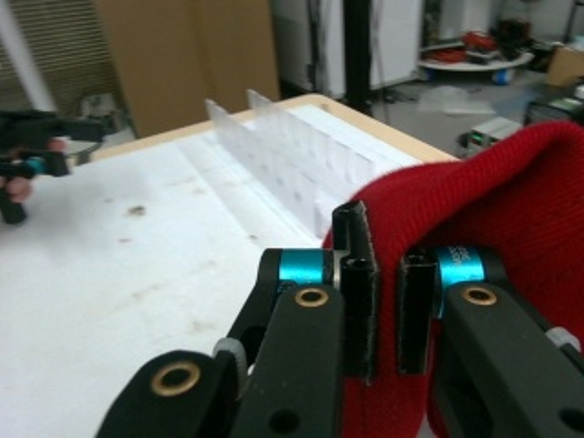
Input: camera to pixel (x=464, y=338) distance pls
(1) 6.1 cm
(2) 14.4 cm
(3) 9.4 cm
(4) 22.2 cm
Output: 1
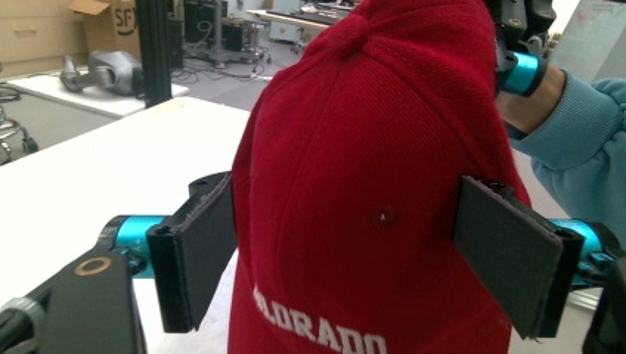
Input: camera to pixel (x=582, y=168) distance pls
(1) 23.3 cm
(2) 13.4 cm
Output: 1
